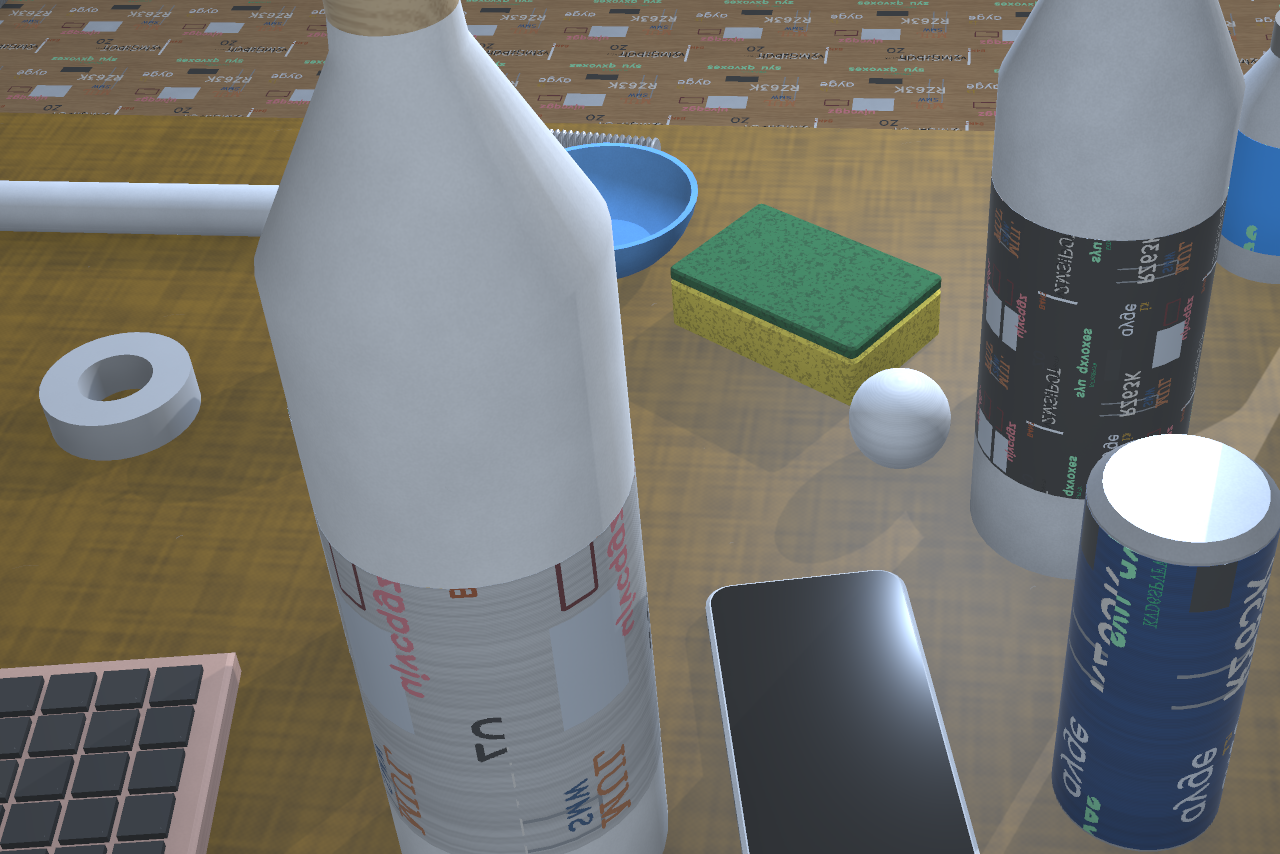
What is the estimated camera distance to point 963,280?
801 mm

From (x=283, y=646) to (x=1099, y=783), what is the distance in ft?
0.970

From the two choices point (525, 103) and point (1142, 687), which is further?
point (1142, 687)

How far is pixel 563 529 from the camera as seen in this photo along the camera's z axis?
451mm

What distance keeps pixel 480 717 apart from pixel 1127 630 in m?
0.183

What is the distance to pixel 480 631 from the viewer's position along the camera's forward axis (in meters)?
0.462

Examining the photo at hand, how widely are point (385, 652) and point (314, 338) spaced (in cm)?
10.7

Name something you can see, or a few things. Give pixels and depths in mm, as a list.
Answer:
- sponge (806, 301): 744 mm
- ball (899, 418): 680 mm

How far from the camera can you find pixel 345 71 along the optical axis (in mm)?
394

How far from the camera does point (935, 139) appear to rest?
2.937 ft

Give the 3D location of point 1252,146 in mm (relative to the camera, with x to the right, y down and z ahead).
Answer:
(259, -118, 750)

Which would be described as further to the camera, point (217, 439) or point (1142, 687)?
point (217, 439)

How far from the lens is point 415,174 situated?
395mm

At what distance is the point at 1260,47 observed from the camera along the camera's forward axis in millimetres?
2602

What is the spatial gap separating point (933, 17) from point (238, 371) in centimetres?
214.3

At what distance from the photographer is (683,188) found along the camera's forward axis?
2.719ft

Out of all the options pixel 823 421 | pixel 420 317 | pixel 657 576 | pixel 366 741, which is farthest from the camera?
pixel 823 421

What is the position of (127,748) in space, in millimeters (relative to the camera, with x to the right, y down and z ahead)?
(-174, 109, 603)
